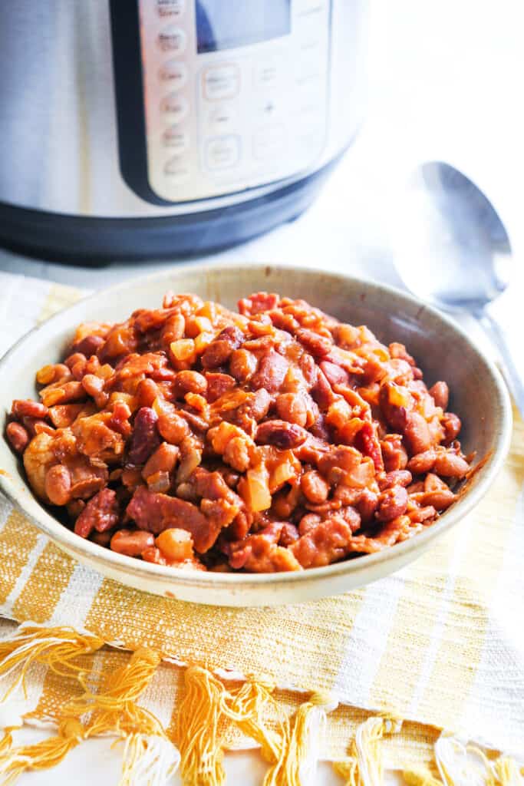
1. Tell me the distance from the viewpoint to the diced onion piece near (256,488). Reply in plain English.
I'd estimate 41.4 centimetres.
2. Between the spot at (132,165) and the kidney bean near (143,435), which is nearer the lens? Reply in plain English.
I'd say the kidney bean near (143,435).
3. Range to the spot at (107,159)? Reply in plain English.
It's about 53.3 centimetres away.
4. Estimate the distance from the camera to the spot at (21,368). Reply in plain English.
Looks like 47.6 centimetres.
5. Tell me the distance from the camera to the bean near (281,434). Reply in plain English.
That's 42.2 centimetres.
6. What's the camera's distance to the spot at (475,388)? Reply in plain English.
Roughly 47.4 centimetres from the viewpoint.
